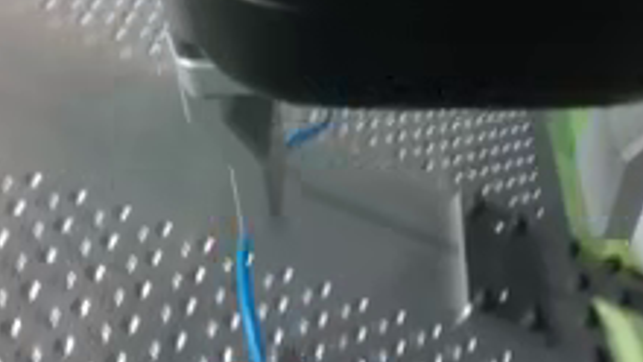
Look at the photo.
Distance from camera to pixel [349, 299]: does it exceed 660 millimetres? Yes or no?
no
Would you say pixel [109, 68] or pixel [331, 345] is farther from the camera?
pixel [109, 68]
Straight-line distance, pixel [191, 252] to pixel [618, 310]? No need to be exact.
257 millimetres
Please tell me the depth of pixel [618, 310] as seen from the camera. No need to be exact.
509 millimetres
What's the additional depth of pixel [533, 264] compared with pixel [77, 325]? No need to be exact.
160 millimetres
